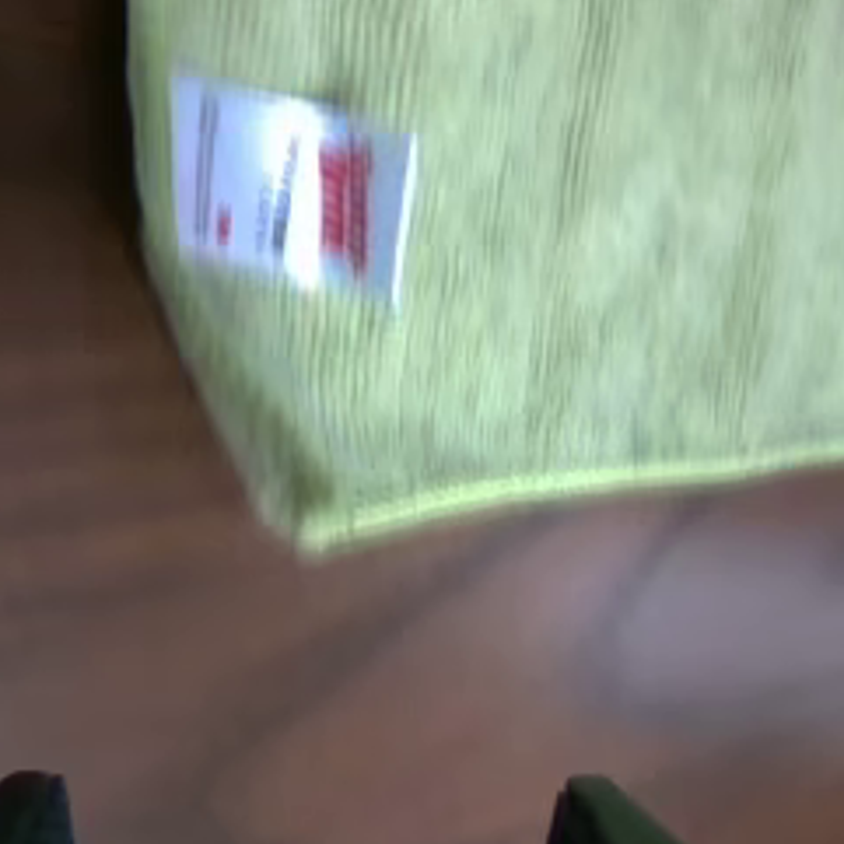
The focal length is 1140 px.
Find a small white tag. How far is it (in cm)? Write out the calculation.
Position in the image: (295, 180)
Endpoints: (267, 273), (304, 102)
Span in pixels = sqrt((304 - 267)^2 + (273 - 102)^2) = 175 px
Real span ≈ 2.3 cm
Depth = focal length * real span / span in pixels = 1140 * 2.3 / 175 = 15.0 cm
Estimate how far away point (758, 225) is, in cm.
22.3
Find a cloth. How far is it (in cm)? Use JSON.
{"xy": [737, 26], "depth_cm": 20.7}
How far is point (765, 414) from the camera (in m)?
0.240
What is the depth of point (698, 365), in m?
0.223
